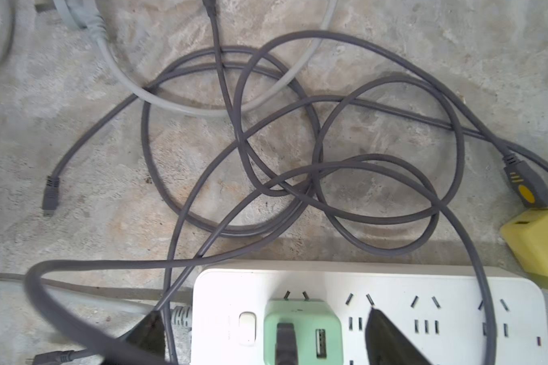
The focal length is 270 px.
Query: From the camera's viewpoint, on which side of the white power strip seen at <427, 297> is the green charger block seen at <314, 321> not located: right or left?
Result: right
Query: After the wrist spins the camera half a turn around its viewing axis, where would the white power strip seen at <427, 297> be relative to the green charger block seen at <314, 321>: right or left?
Result: left
